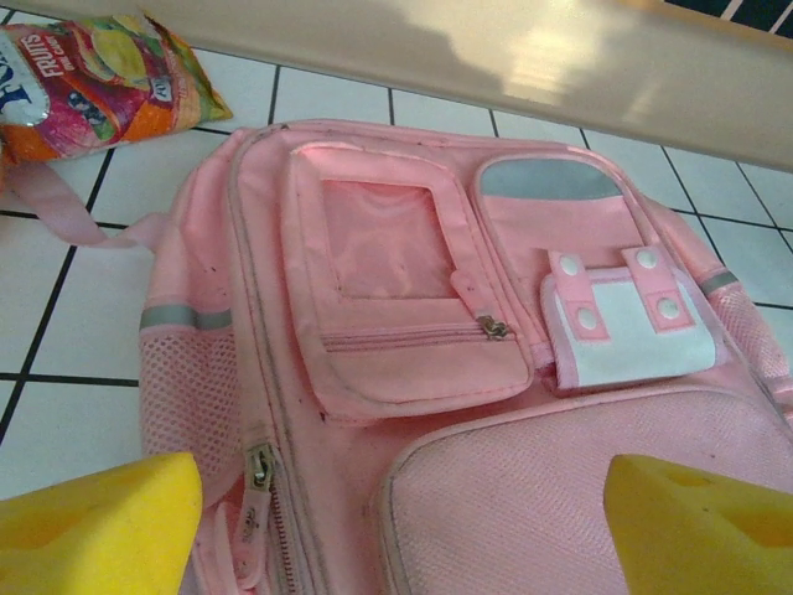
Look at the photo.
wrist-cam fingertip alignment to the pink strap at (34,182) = 21.8 centimetres left / 0.6 centimetres up
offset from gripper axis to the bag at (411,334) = 0.6 centimetres right / 4.3 centimetres down
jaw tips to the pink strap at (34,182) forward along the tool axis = 22.1 centimetres
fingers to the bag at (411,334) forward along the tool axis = 12.8 centimetres
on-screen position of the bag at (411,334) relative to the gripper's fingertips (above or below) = above
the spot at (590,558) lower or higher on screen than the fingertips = lower
